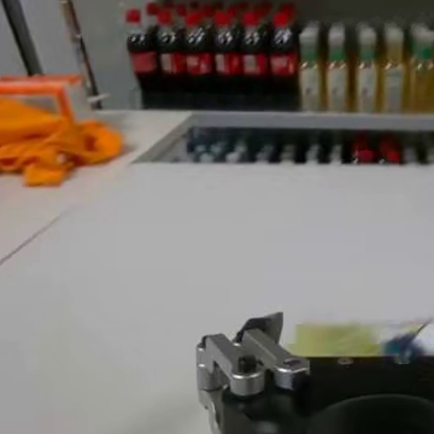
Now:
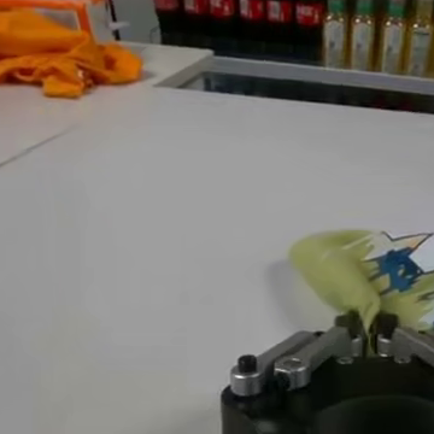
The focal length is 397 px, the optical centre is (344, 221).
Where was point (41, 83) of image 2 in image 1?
[22, 172]
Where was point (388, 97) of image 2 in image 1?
[369, 133]
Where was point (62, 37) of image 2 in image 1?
[41, 124]
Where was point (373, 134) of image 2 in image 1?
[351, 195]
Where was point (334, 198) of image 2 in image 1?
[316, 277]
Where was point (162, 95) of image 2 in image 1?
[143, 172]
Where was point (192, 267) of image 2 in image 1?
[178, 377]
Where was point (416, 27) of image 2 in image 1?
[388, 67]
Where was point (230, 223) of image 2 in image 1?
[214, 319]
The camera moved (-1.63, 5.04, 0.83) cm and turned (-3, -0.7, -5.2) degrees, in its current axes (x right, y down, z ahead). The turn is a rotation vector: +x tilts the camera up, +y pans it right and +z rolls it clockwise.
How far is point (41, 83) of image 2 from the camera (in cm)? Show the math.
Same point in image 1: (22, 172)
Lens distortion: too large to triangulate
Estimated depth: about 53.8 cm
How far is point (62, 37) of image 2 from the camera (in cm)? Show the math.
Same point in image 1: (41, 124)
Lens distortion: too large to triangulate
Estimated depth: about 55.8 cm
